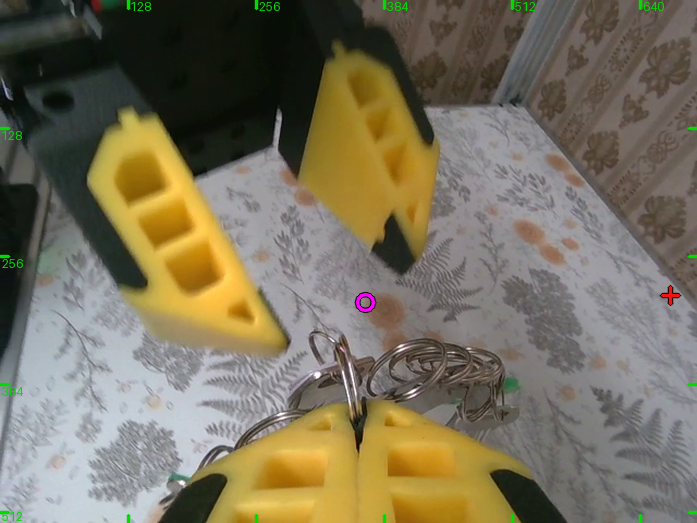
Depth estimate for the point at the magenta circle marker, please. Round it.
Its depth is about 44cm.

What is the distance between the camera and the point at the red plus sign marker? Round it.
It's about 51cm away.

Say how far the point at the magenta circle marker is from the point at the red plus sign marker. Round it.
It comes to 38cm.

